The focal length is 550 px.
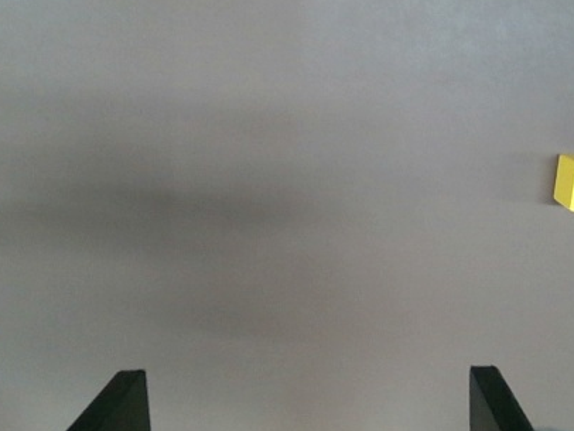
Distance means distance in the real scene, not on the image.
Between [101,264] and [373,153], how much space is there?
328mm

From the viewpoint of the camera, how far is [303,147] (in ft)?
1.876

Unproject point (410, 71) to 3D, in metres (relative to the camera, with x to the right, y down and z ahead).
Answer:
(0.125, -0.146, 0.536)

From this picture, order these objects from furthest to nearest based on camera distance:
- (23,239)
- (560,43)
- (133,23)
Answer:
(23,239) → (133,23) → (560,43)

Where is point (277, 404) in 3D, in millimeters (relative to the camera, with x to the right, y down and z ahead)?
(-9, 222, 662)

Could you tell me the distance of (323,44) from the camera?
0.539 metres

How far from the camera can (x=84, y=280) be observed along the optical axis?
64.6cm

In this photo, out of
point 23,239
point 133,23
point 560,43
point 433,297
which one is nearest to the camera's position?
point 560,43

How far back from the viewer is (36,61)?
58.1 cm

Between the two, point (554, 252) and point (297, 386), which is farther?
point (297, 386)

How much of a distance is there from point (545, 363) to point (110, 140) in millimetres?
540

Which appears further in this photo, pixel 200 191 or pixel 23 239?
pixel 23 239

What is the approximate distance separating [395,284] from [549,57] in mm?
288

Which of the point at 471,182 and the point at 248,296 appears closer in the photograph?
the point at 471,182

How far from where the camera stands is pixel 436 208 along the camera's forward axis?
572 mm

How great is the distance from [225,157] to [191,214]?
74mm

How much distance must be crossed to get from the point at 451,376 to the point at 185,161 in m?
0.384

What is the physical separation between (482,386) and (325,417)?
54.0 centimetres

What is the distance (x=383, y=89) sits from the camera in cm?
54.4

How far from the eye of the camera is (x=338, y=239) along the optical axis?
59.5cm

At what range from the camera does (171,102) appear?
0.575 metres

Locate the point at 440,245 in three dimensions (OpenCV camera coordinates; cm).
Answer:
(16.7, 3.2, 58.3)

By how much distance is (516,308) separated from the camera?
1.945ft
